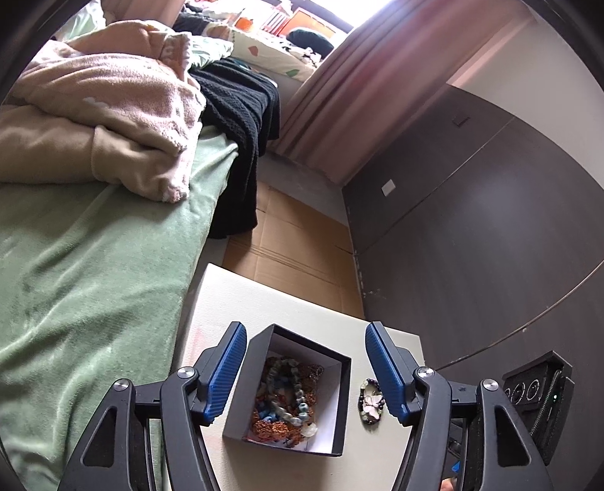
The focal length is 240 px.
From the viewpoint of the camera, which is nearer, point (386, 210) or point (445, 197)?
point (445, 197)

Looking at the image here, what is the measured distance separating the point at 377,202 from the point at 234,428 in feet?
4.419

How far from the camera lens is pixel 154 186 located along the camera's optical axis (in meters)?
0.266

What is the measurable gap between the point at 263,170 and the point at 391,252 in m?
0.841

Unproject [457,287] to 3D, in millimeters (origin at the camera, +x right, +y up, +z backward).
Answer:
(556, -142, -711)

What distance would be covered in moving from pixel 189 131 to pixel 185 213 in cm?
15.3

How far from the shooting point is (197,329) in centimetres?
21.9

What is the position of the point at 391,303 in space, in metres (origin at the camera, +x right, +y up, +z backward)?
(0.387, -0.247, -0.953)

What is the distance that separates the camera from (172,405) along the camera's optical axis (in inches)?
2.11

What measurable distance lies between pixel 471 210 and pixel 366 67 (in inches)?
38.33

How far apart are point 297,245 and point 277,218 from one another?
171mm

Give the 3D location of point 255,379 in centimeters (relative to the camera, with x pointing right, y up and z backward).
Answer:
(-3.9, -11.1, -17.2)

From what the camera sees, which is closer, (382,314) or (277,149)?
(382,314)

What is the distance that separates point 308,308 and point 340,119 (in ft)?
4.365

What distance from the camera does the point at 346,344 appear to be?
0.323m

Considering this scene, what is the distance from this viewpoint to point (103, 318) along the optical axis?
0.161 metres

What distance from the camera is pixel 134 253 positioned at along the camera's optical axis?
223 mm

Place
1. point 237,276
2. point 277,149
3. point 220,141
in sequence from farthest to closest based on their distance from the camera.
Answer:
point 277,149 > point 220,141 > point 237,276

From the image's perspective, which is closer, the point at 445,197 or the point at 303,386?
the point at 303,386

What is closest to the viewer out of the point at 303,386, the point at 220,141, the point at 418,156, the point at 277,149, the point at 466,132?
the point at 303,386

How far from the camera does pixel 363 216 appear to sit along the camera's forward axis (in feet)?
4.591

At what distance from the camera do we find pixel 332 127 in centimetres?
135.1

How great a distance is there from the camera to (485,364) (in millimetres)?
494
